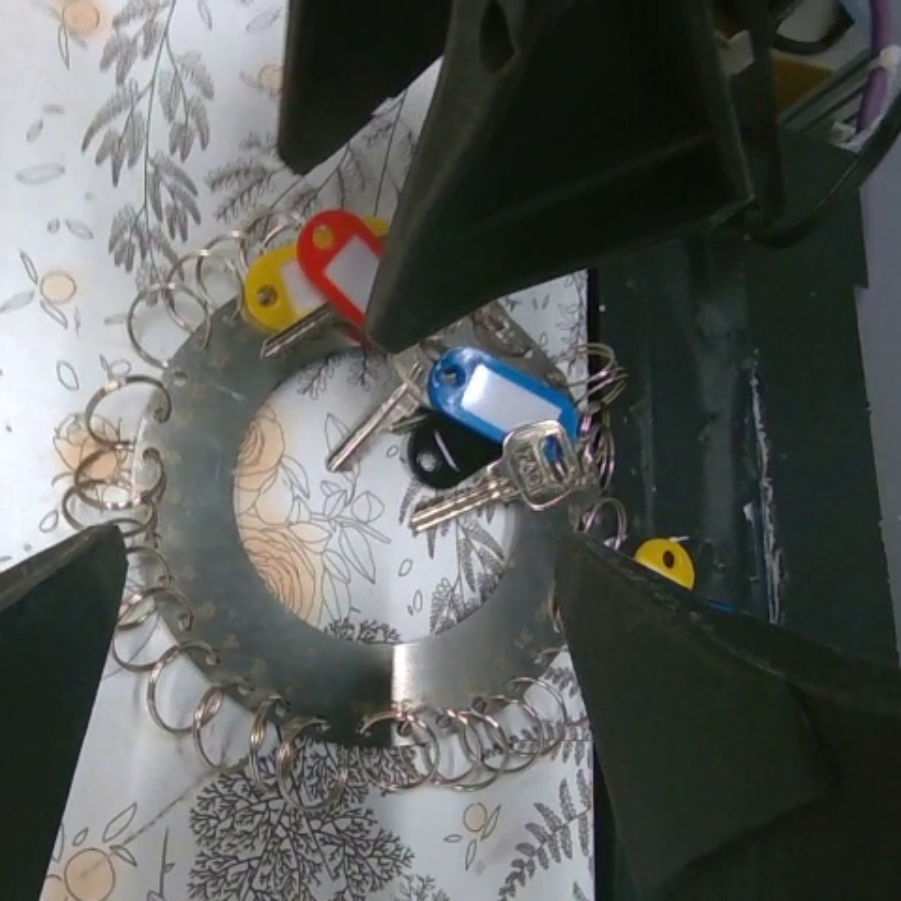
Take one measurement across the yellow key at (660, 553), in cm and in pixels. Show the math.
Real span ≈ 2.0 cm
Edge pixels: (642, 544), (694, 571)
Span in the image = √((694 - 642)² + (571 - 544)²) = 59 px
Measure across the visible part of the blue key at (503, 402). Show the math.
Real span ≈ 2.2 cm
Edge pixels: (487, 436), (519, 370)
Span in the image = √((519 - 487)² + (436 - 370)²) = 73 px
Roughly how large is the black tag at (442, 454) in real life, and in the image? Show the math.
Real span ≈ 2.3 cm
Edge pixels: (409, 437), (476, 472)
Span in the image = √((476 - 409)² + (472 - 437)²) = 76 px
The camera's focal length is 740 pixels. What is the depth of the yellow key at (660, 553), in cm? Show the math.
Depth = focal length · real span / span in the image = 740 · 2.0 / 59 = 25.1 cm
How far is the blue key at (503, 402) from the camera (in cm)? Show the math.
Depth = focal length · real span / span in the image = 740 · 2.2 / 73 = 22.3 cm
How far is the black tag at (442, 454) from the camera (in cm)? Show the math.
Depth = focal length · real span / span in the image = 740 · 2.3 / 76 = 22.4 cm
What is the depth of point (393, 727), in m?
0.202
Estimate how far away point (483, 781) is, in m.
0.207
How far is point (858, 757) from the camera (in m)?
0.060
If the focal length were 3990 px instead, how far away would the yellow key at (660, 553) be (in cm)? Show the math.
Depth = focal length · real span / span in the image = 3990 · 2.0 / 59 = 135.3 cm
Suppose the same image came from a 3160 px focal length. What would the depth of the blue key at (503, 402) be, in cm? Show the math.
Depth = focal length · real span / span in the image = 3160 · 2.2 / 73 = 95.2 cm
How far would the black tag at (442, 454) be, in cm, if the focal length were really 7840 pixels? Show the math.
Depth = focal length · real span / span in the image = 7840 · 2.3 / 76 = 237.3 cm
